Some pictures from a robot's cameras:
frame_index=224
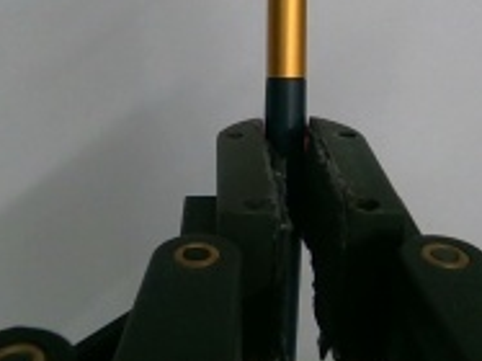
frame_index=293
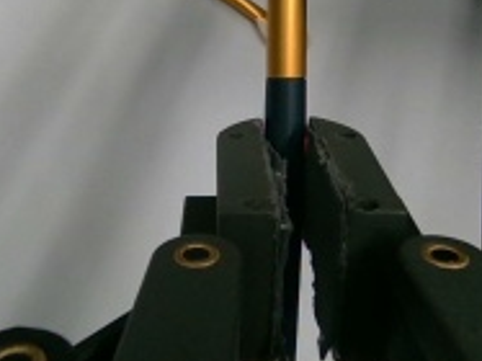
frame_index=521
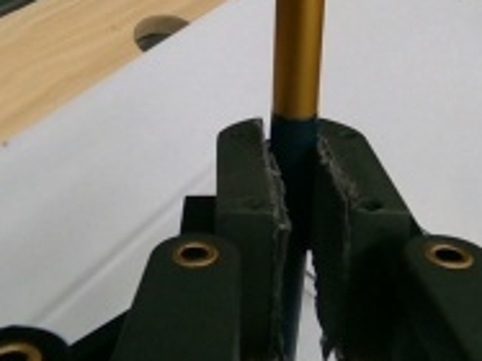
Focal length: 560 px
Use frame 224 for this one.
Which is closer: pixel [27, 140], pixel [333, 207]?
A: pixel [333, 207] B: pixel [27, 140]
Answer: A
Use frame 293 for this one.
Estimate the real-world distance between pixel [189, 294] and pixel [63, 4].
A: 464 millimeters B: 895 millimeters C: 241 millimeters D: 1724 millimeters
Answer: C
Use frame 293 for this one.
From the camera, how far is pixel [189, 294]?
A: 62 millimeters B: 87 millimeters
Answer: A
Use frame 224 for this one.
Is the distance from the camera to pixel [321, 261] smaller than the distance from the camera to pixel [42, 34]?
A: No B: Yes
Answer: B
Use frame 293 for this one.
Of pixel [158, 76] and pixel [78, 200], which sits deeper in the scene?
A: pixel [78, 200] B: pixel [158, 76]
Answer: B
